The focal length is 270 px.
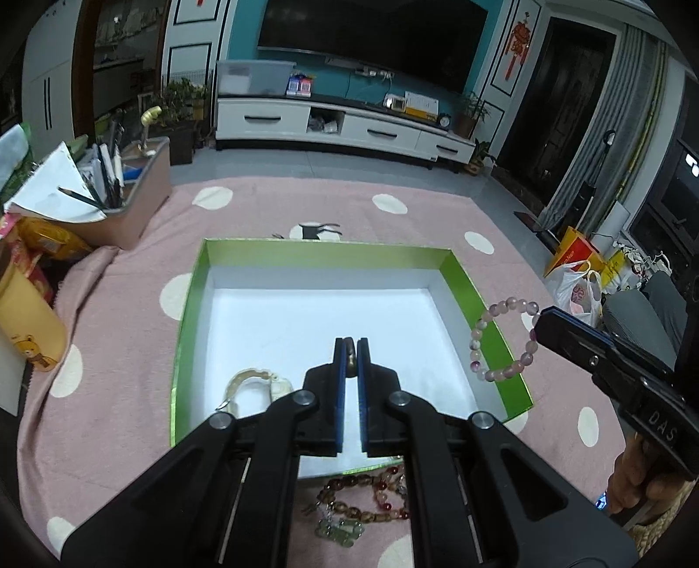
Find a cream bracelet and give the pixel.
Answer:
(258, 385)

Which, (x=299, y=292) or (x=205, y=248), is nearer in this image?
(x=205, y=248)

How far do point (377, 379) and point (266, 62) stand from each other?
5.747 ft

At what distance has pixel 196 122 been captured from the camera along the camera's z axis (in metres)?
1.263

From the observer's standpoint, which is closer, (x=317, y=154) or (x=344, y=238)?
(x=344, y=238)

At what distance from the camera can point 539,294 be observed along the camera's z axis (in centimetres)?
42.6

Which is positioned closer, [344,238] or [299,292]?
[299,292]

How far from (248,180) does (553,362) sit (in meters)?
0.599

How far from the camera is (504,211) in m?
1.899

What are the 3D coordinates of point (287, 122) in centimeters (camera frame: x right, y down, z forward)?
(-39.8, -98.5, 148.4)

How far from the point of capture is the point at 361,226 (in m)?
0.425

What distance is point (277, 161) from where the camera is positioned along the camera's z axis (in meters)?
1.522

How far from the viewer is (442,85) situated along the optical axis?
66.48 inches

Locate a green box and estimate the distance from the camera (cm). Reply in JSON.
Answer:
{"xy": [192, 315], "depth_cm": 18.6}

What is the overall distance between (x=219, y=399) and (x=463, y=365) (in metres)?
0.252

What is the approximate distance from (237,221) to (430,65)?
2114mm

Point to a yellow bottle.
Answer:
(26,323)

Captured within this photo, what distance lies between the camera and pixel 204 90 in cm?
123.3

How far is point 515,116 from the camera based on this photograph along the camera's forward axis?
2.022 m

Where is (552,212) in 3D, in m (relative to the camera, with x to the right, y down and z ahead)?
(1.761, -0.560, 1.795)
